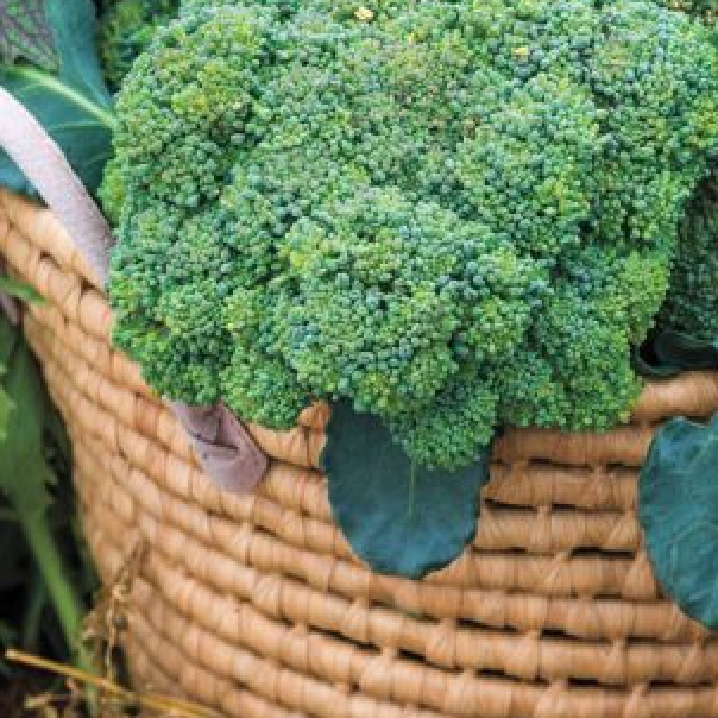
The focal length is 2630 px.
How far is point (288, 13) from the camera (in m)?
0.776
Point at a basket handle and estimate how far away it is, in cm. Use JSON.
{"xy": [74, 219], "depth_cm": 76.7}
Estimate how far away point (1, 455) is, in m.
0.905
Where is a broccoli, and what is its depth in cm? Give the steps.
Pixel: (410, 167)
Edges: (115, 300), (709, 34)
Apparent span = √((709 - 115)² + (300 - 34)²) = 651 px
Actual span ≈ 18.4 cm
Depth = focal length · actual span / apparent span = 2630 · 18.4 / 651 = 74.3 cm
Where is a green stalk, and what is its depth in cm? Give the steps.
Pixel: (55, 581)
Edges: (24, 507), (89, 669)
Apparent span = √((89 - 24)² + (669 - 507)²) = 175 px
Actual span ≈ 6.3 cm
Depth = focal length · actual span / apparent span = 2630 · 6.3 / 175 = 94.7 cm
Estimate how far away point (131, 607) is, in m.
0.885
